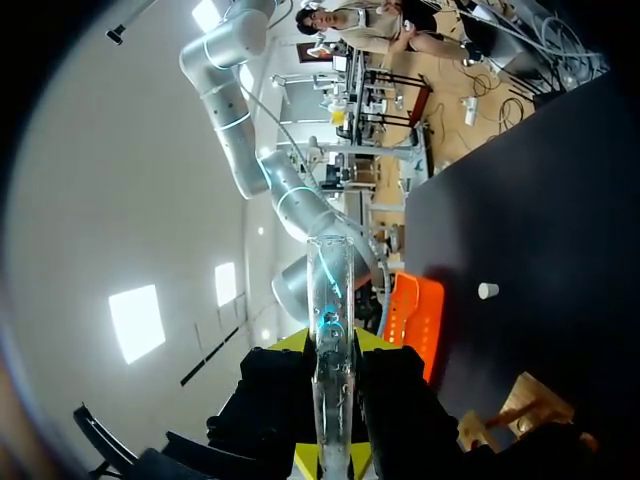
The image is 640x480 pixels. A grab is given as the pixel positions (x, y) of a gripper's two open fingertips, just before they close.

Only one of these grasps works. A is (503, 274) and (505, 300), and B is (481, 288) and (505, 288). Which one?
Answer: B

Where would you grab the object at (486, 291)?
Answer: [[491, 274], [492, 304]]

